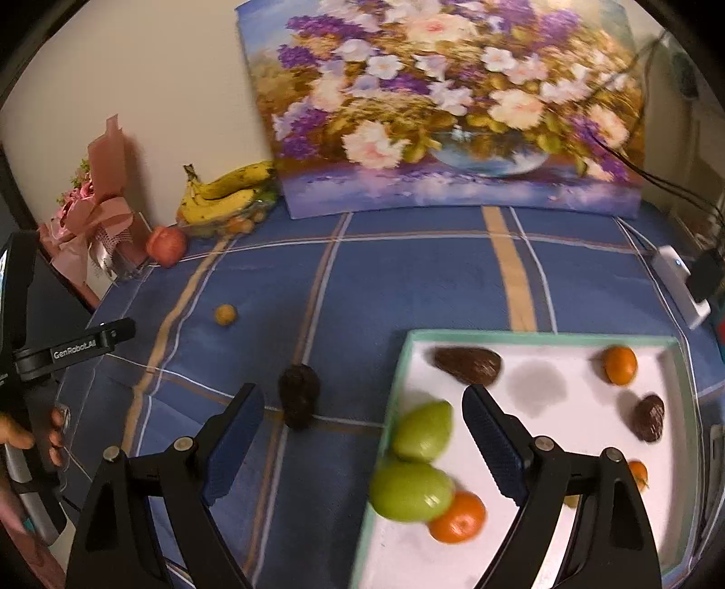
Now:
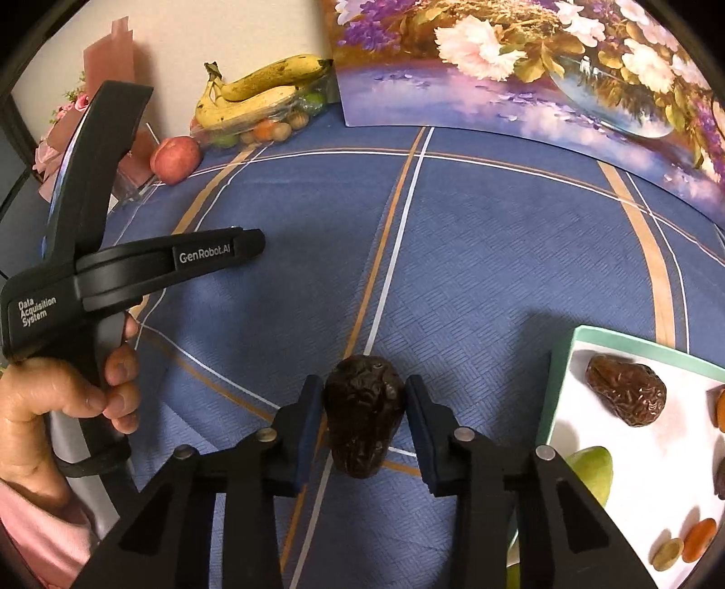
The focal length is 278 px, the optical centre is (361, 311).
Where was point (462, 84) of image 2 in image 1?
[366, 177]
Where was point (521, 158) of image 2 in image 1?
[414, 225]
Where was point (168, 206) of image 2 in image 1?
[167, 285]
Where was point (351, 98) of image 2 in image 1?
[293, 197]
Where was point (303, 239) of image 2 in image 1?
[265, 307]
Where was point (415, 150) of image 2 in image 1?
[335, 236]
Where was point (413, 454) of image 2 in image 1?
[330, 418]
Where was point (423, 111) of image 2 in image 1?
[343, 201]
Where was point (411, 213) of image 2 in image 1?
[330, 280]
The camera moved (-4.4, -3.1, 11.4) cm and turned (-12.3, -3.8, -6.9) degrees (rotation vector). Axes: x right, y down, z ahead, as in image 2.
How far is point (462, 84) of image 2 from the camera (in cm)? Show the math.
In image 1: (366, 177)
Lens distortion: too large to triangulate
Depth by eye ≈ 19.3 cm
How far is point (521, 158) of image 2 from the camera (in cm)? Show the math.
In image 1: (414, 225)
Lens distortion: too large to triangulate
Depth by eye ≈ 19.4 cm
